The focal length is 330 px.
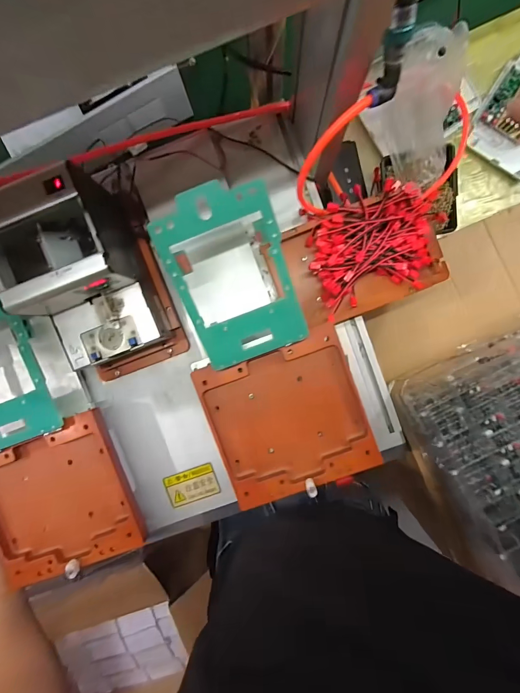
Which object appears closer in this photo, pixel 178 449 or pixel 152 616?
pixel 178 449

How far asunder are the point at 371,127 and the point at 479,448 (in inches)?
21.63

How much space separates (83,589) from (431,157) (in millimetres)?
1422

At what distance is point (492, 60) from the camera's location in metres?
0.59

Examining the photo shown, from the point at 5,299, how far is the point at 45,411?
6.65 inches

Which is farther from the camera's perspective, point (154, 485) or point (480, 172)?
point (480, 172)

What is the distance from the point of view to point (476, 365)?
0.46m

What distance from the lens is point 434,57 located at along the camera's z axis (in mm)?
433

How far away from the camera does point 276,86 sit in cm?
45.9

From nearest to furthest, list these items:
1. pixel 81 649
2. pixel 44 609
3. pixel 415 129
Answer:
pixel 415 129
pixel 44 609
pixel 81 649

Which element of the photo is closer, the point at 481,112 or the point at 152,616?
the point at 481,112

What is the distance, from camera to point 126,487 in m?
0.46

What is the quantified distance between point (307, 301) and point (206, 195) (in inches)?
8.03

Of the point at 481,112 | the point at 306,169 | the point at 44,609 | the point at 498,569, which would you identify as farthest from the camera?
the point at 44,609

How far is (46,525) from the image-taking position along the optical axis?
0.48 m

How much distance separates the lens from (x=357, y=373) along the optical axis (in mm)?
485

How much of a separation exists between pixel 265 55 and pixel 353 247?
0.818 ft

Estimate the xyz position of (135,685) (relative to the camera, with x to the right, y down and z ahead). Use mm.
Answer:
(-459, 1245, 1196)

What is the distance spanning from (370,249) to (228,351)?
9.09 inches

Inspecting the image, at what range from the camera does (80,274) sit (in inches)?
14.24

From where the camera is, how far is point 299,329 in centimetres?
40.6

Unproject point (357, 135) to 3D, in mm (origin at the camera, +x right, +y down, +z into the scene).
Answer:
(173, -375, 579)

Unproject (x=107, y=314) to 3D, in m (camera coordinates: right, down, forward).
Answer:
(-0.186, -0.040, 0.398)
